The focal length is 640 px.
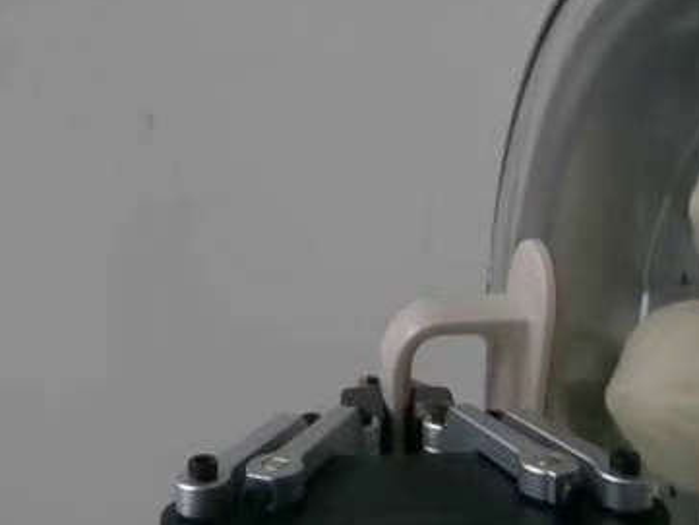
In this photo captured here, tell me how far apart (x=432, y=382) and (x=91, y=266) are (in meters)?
0.29

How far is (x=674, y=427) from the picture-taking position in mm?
244

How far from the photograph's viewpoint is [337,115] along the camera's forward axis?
492 millimetres

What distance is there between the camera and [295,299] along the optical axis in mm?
503

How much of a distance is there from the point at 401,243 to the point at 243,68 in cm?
18.1

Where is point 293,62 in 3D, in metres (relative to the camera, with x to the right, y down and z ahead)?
(-0.043, -0.153, 0.486)

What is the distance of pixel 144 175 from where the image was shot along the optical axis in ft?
1.62

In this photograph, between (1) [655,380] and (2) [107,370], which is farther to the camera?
(2) [107,370]

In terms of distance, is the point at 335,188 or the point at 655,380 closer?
the point at 655,380

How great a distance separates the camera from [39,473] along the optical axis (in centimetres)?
51.6

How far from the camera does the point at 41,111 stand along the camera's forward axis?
1.619 feet

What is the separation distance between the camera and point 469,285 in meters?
0.51

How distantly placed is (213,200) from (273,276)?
7.4cm

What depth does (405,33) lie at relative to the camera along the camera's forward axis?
0.49 meters

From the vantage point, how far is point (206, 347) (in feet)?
1.65

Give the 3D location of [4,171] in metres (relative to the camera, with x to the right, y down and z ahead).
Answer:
(-0.270, -0.071, 0.498)

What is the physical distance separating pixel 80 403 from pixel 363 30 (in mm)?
368

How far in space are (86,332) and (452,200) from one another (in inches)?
12.08

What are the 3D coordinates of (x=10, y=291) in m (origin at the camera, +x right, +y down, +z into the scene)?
(-0.268, 0.023, 0.506)

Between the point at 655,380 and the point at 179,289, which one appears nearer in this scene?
the point at 655,380

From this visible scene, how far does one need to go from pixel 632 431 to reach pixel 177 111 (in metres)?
0.38
